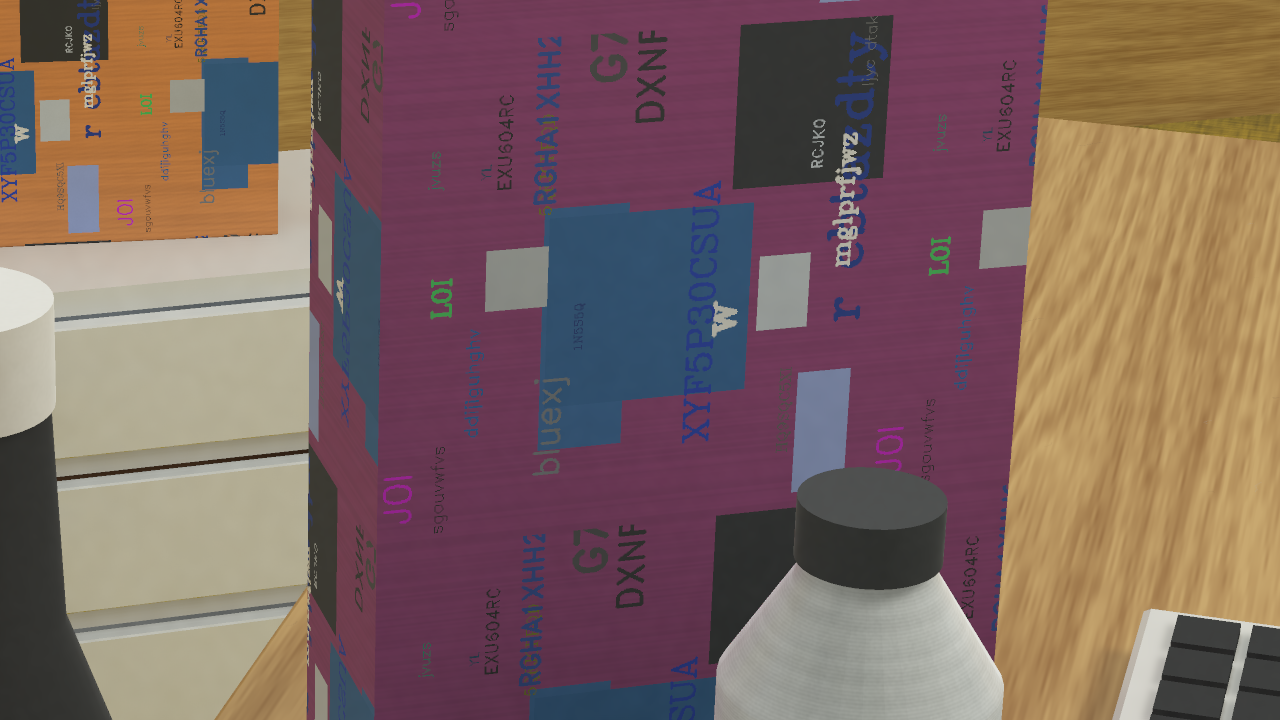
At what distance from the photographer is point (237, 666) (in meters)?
2.18

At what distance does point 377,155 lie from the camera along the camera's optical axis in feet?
2.69

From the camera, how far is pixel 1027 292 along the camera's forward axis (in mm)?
1255

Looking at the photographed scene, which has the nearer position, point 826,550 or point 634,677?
point 826,550

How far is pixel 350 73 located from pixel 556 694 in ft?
0.49

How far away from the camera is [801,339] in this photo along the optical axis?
0.86 meters

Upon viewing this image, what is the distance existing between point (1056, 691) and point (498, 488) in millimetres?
206

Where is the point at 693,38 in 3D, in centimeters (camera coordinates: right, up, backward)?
(1.1, 6.8, -82.9)

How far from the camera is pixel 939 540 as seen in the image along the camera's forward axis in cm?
77.9

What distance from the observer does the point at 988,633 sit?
2.984 feet

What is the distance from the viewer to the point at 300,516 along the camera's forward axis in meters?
2.16

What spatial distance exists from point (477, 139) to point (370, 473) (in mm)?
80

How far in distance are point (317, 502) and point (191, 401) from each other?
4.005ft

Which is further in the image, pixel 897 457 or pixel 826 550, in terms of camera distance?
pixel 897 457

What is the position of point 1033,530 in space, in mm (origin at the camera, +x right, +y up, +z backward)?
(108, -47, -1087)

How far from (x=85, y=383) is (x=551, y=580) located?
4.092 ft

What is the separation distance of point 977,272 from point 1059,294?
15.21 inches

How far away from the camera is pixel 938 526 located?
777mm

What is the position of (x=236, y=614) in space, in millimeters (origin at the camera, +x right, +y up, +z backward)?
(-223, -141, -2178)

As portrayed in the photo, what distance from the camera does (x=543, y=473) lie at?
2.809ft
